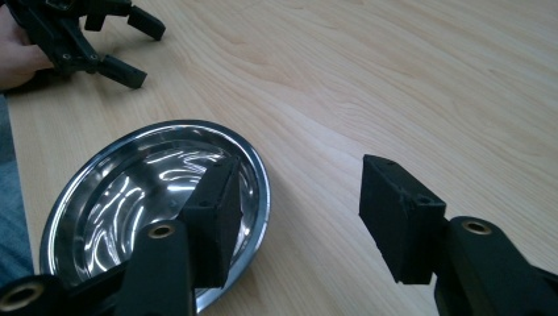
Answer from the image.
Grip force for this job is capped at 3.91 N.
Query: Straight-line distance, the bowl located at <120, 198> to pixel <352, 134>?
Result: Estimated: 188 mm.
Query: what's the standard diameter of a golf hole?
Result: 4.25 inches (108 mm)
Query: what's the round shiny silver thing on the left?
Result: A metal bowl
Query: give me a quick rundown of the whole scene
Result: A shiny metal bowl sits on a light wood-grain table, partly behind the left jaw of an open black gripper. At the top left, a person's hand is next to another black jointed device. A bit of blue fabric shows at the left edge.
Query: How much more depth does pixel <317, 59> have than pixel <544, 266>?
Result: The gap is 131 mm.
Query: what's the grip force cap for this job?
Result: The grip force is capped at 3.91 N.
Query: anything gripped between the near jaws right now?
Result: No, jaws open and empty
